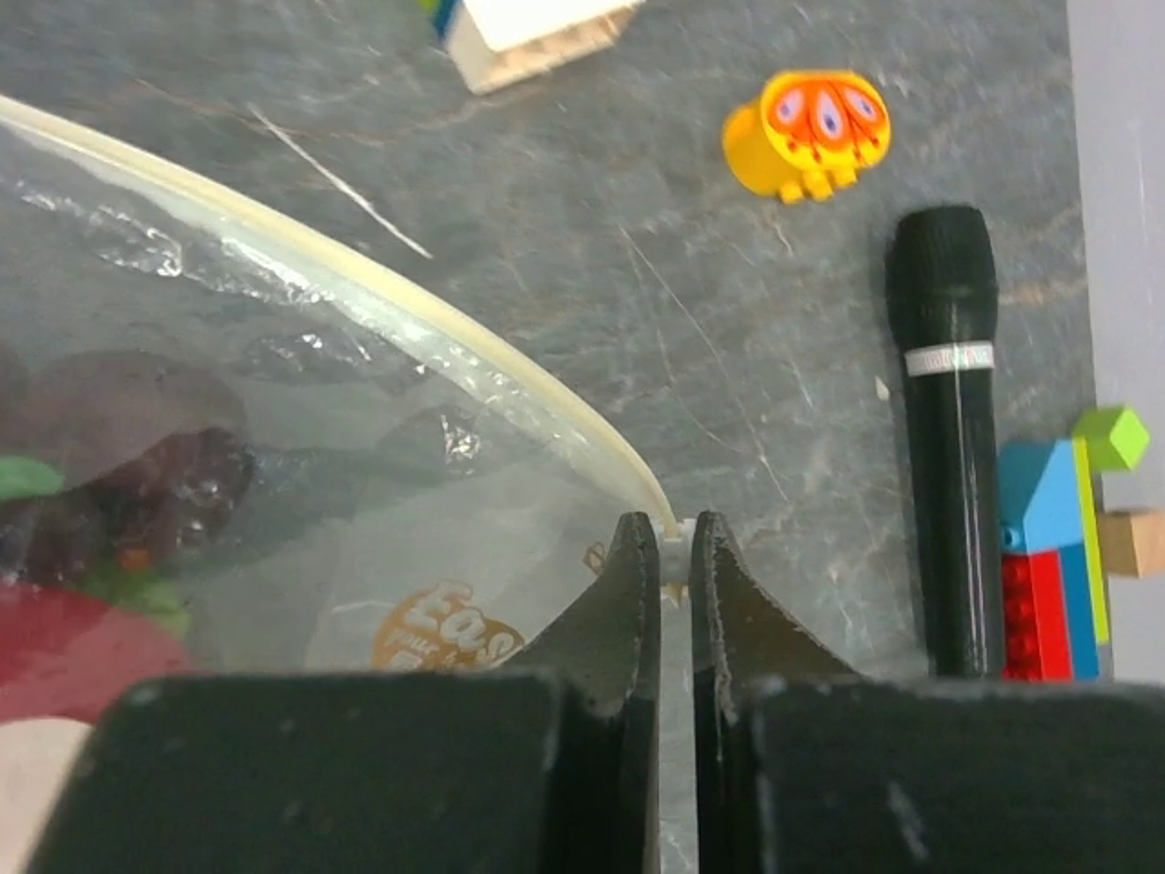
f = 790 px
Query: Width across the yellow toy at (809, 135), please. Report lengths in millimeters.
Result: 64 mm
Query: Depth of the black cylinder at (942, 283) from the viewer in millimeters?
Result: 329 mm
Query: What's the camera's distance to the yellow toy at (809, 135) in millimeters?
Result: 307 mm
